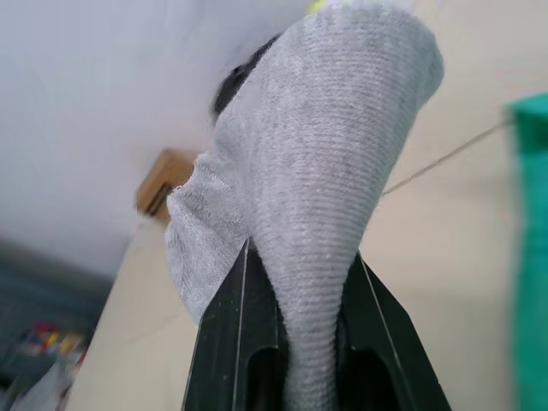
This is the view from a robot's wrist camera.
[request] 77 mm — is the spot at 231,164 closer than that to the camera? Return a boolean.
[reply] false
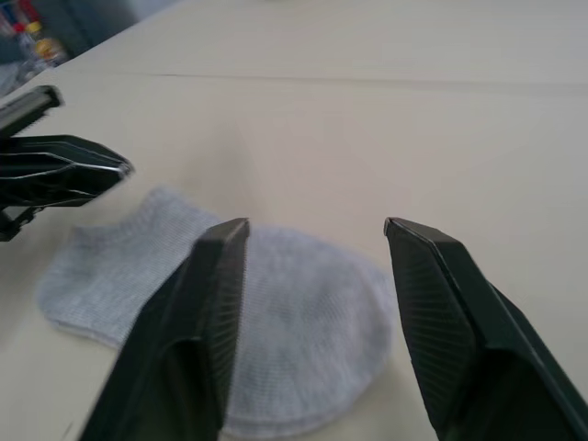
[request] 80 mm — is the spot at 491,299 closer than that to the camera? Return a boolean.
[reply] true
